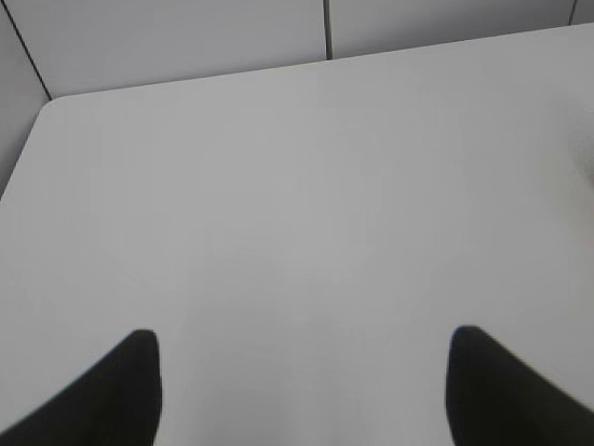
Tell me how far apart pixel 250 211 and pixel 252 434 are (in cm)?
21.7

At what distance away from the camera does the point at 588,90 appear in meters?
0.61

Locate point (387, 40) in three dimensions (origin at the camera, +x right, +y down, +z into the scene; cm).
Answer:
(12.3, -25.0, 72.6)

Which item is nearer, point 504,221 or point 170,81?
point 504,221

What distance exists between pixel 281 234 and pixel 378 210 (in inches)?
3.73

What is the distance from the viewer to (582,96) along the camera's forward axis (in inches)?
23.64

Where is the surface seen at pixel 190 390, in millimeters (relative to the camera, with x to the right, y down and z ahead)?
(-76, 119, 382)

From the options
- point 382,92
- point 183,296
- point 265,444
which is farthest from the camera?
point 382,92

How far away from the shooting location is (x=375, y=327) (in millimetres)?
407

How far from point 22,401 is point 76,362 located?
4.3 centimetres

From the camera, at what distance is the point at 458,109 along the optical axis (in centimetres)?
60.4

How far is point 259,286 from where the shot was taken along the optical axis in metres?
0.45

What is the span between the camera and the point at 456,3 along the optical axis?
0.70m

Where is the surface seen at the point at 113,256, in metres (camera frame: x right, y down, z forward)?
(-0.166, 0.030, 0.484)

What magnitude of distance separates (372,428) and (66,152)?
45.6 centimetres

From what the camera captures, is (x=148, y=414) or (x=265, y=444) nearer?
(x=148, y=414)

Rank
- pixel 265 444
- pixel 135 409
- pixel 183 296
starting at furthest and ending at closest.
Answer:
pixel 183 296 > pixel 265 444 > pixel 135 409

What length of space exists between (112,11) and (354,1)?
0.30 metres

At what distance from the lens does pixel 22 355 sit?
415 mm

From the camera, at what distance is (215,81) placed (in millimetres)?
697

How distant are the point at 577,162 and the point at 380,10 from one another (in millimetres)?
325

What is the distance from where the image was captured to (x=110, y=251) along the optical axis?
0.49 meters

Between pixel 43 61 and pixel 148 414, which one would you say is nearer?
pixel 148 414
